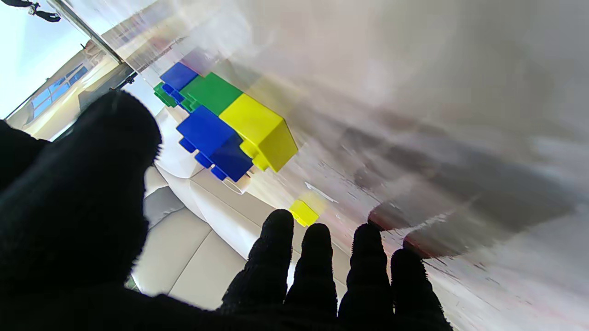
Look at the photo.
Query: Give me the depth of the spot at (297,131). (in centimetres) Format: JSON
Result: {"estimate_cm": 12.0}
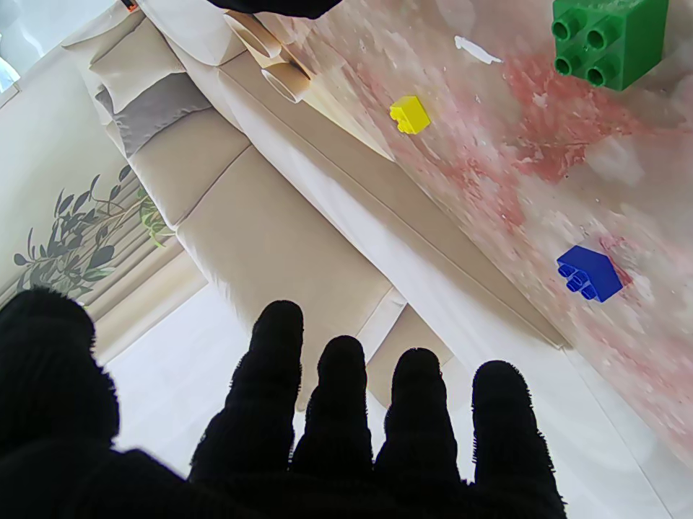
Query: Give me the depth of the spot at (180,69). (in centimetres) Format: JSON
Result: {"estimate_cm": 77.8}
